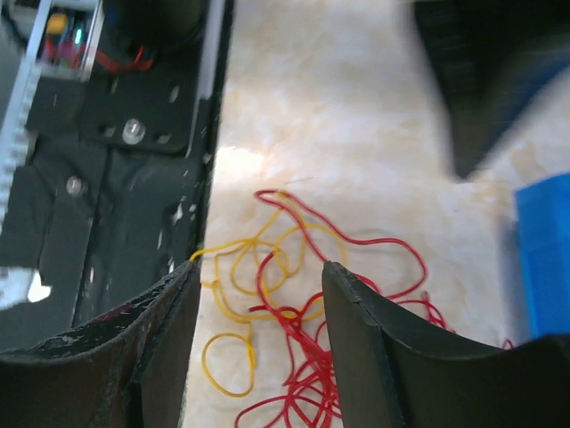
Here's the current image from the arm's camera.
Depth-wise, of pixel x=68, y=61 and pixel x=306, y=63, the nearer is pixel x=68, y=61.
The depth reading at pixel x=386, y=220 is 10.9 inches.
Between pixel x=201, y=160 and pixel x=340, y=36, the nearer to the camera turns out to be pixel x=201, y=160.
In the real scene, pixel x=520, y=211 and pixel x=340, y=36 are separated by 7.4 inches, point to point.
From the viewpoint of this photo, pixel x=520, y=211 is 10.4 inches away.
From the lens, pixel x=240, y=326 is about 9.4 inches away.
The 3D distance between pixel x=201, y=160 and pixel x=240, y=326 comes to 4.4 inches.
